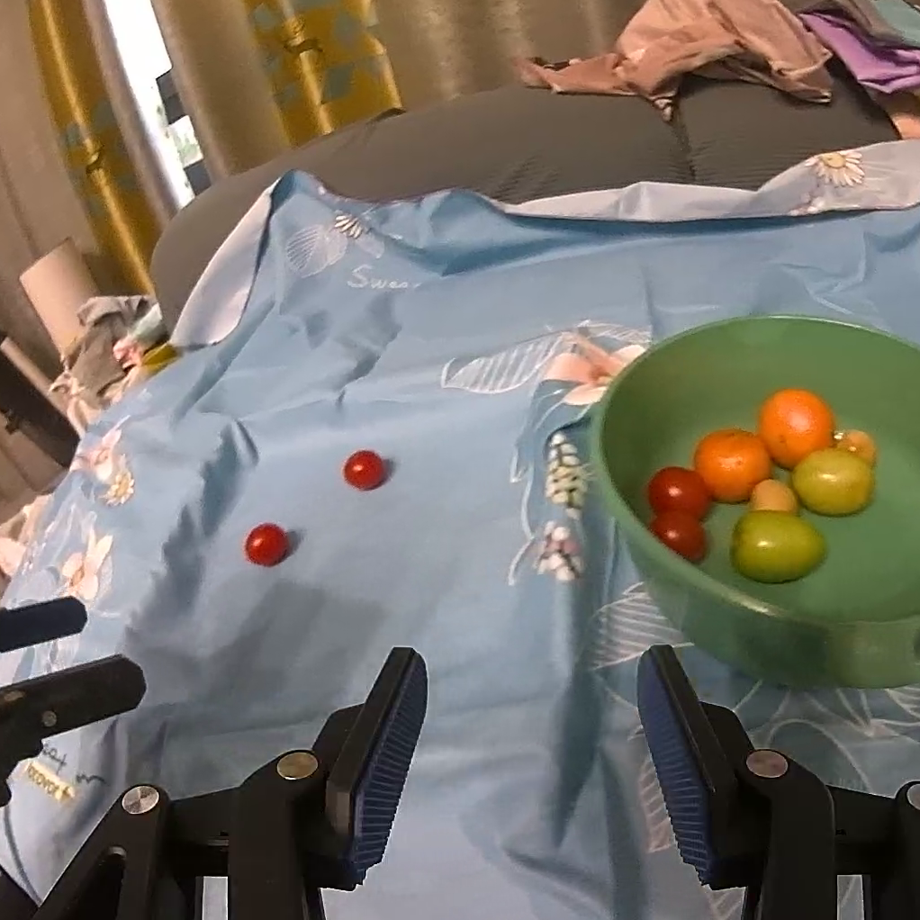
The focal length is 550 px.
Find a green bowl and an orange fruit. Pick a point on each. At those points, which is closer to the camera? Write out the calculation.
Green bowl: at (901, 604), depth ~ 22.1 cm
Orange fruit: at (731, 457), depth ~ 27.4 cm
Comparison: 22.1 < 27.4
Answer: green bowl
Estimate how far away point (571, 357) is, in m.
0.362
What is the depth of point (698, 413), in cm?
30.1
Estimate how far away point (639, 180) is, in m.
0.546
